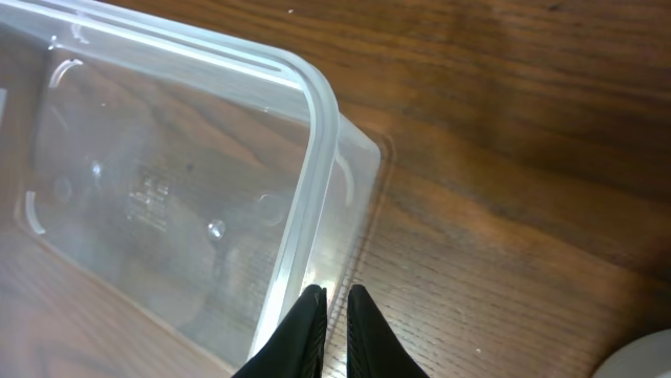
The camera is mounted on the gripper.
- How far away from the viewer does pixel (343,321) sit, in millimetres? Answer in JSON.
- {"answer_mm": 182}
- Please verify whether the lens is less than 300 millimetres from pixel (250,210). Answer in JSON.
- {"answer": true}
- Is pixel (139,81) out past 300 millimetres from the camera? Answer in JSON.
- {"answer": false}
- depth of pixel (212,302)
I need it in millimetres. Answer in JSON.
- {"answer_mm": 215}
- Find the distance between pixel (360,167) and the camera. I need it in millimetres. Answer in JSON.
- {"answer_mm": 177}
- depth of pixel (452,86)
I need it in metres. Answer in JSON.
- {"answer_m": 0.16}
